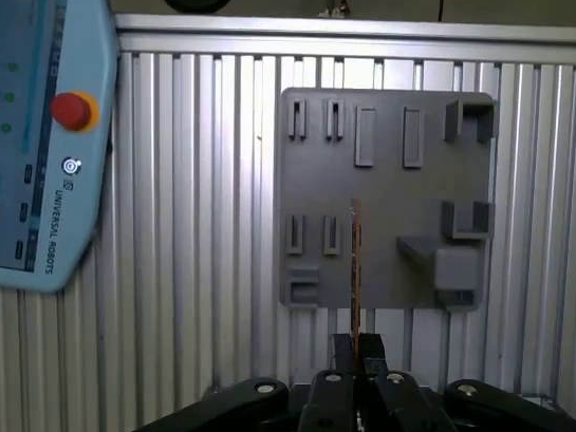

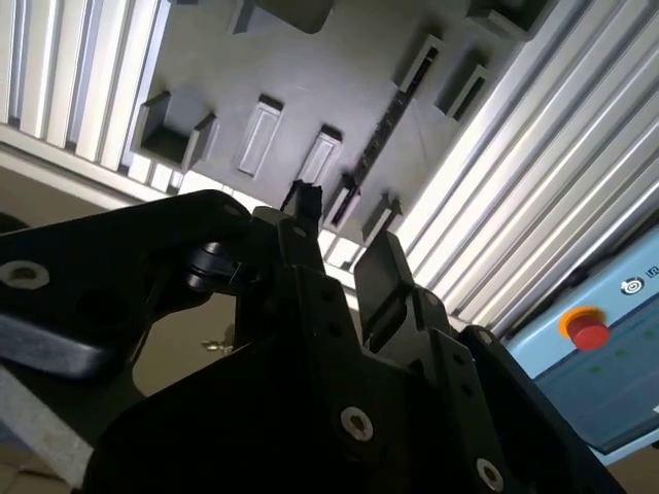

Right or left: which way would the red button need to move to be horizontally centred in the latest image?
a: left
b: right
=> a
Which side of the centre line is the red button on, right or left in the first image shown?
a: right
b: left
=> b
